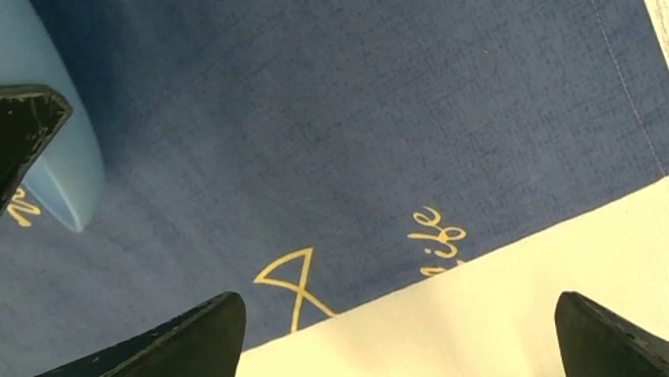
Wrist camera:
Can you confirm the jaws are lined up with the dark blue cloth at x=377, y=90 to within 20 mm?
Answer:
Nope
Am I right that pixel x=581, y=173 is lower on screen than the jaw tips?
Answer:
Nope.
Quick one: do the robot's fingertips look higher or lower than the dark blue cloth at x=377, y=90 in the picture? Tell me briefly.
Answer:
In the picture, the robot's fingertips appear lower than the dark blue cloth at x=377, y=90.
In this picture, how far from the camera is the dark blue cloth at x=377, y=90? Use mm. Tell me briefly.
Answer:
274 mm or so.
